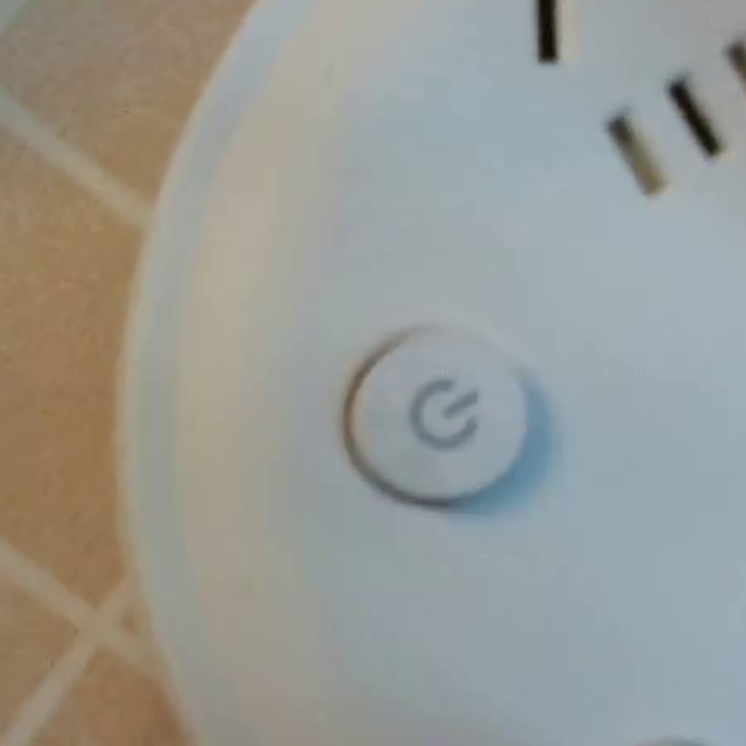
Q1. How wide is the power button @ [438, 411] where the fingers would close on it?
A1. Approximately 1.6cm

